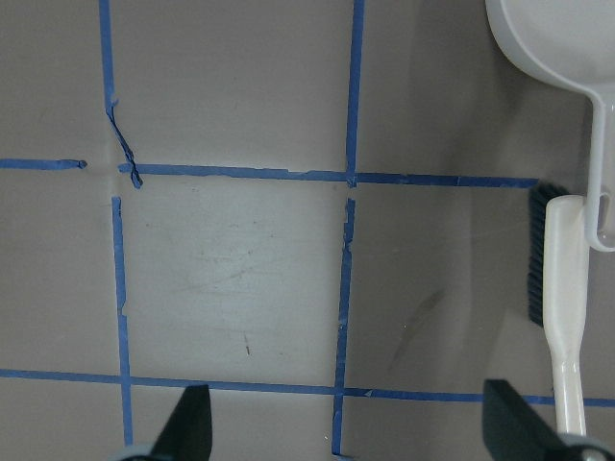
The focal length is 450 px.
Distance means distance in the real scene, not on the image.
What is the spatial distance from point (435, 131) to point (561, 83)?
0.111 metres

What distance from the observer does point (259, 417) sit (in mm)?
508

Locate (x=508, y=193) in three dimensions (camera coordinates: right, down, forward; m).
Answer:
(0.198, -0.039, 0.444)

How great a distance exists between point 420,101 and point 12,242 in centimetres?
44.5

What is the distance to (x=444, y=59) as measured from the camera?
16.51 inches

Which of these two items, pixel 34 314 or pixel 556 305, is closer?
pixel 556 305

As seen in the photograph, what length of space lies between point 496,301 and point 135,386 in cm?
40.9

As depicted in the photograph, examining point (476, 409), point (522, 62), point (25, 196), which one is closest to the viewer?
point (522, 62)

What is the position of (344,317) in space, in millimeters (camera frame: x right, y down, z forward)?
(37, 91, 478)

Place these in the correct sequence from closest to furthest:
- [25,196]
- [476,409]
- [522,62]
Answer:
[522,62], [25,196], [476,409]

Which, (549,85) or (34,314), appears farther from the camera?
(34,314)

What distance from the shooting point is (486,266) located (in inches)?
18.15

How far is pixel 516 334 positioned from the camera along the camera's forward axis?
1.563ft

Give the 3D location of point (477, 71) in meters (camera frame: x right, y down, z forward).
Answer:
(0.158, -0.152, 0.421)

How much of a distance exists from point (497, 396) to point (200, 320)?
0.393m

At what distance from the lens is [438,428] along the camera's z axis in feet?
1.652

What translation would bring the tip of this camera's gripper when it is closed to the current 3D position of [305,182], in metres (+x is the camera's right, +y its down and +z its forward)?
(-0.017, -0.107, 0.288)

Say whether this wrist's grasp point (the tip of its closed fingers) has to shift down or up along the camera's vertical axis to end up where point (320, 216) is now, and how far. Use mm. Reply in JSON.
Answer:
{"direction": "up", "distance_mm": 74}

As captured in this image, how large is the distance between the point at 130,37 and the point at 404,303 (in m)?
0.379

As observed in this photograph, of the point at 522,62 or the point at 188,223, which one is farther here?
the point at 188,223

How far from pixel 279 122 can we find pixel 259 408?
1.039 feet

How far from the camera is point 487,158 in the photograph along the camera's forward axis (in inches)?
17.24

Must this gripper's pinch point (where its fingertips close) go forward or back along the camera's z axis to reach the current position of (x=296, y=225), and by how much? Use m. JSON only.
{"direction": "forward", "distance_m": 0.298}

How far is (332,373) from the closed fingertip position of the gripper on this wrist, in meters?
0.347

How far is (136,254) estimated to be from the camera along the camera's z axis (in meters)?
0.470

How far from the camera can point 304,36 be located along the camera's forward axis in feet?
1.370

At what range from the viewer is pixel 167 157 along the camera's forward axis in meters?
0.447
